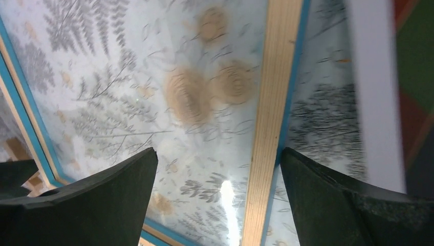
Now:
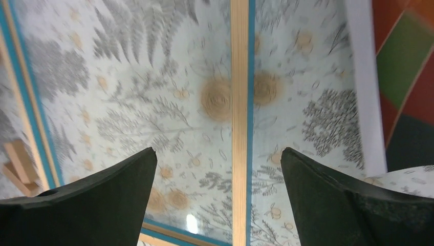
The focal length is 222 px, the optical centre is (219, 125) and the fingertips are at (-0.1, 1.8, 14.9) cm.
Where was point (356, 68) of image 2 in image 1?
[359, 50]
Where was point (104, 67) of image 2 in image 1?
[64, 62]
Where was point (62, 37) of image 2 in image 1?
[18, 29]
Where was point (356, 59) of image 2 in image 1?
[359, 35]
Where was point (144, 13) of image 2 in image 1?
out of view
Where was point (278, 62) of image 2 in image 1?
[251, 47]
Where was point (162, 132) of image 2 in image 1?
[135, 135]
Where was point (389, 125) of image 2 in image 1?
[416, 137]
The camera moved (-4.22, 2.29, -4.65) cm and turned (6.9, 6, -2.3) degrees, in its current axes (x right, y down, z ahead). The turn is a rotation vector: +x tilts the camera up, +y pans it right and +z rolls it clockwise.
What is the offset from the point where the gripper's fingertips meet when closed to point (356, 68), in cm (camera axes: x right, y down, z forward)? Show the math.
Same point in image 1: (359, 50)
Lens distortion: small
Corrected for the turn = (359, 50) rotated by (-6.9, -6, 2.3) degrees = (327, 87)
Shift in x = 327 − 356 = -29 px
Pixels from centre = 327 − 219 = 108 px
Depth = (focal length × move right − pixels from centre × move ahead) ÷ shift = (222 × (-4.22) − 108 × (-4.65)) ÷ (-29) = (-936.84 − (-502.2)) ÷ (-29) = -434.64 ÷ (-29) = 15.0 cm
Right of the camera ≈ 9.4 cm
Down from the camera ≈ -3.9 cm
From the fingertips = (right, down, depth) − fingertips = (9.4, -3.9, 15.0) − (-0.1, 1.8, 14.9) = (9.5, -5.7, 0.1) cm
Would closing now pinch that exact spot? no
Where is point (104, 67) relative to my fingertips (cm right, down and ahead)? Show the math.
Same point in image 1: (64, 62)
Lens distortion: small
Corrected for the turn = (64, 62) rotated by (-6.9, -6, 2.3) degrees = (34, 79)
Shift in x = 34 − 104 = -70 px
Pixels from centre = 34 − 219 = -185 px
Depth = (focal length × move right − pixels from centre × move ahead) ÷ shift = (222 × (-4.22) − (-185) × (-4.65)) ÷ (-70) = (-936.84 − 860.25) ÷ (-70) = -1797.09 ÷ (-70) = 25.7 cm
Right of the camera = (x − centre x) × depth ÷ focal length = (104 − 219) × 25.7 ÷ 222 = -13.3 cm
Down from the camera = (y − centre y) × depth ÷ focal length = (67 − 125) × 25.7 ÷ 222 = -6.7 cm
From the fingertips = (right, down, depth) − fingertips = (-13.3, -6.7, 25.7) − (-0.1, 1.8, 14.9) = (-13.2, -8.5, 10.8) cm
Would closing now pinch that exact spot? no
